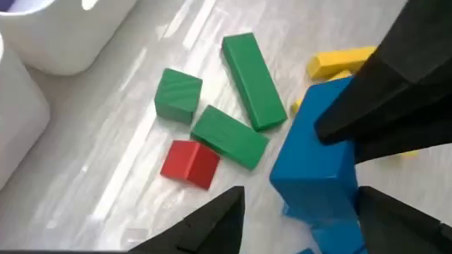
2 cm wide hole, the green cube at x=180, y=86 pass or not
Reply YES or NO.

NO

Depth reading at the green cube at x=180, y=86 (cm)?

Roughly 20.9 cm.

